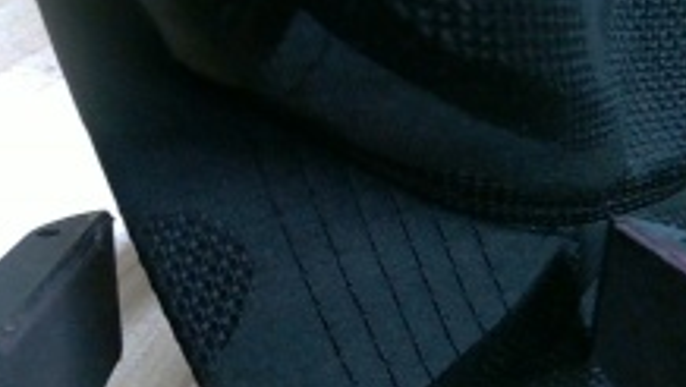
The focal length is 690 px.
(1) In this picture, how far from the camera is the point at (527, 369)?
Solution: 0.115 metres
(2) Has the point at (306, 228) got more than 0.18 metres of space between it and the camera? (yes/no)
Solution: no
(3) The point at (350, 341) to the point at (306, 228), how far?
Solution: 0.019 metres
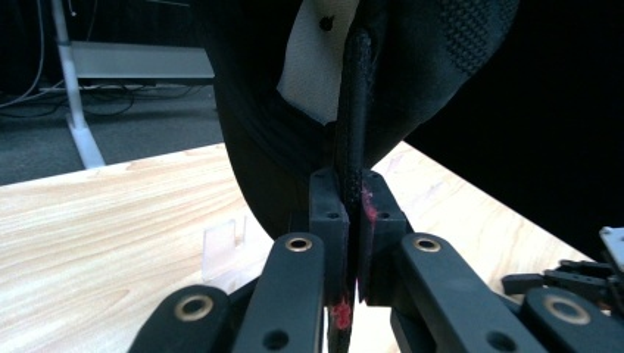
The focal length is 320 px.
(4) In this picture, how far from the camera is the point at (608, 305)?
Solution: 0.305 metres
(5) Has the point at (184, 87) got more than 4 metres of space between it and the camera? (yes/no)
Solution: no
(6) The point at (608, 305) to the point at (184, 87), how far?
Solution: 2.217 metres
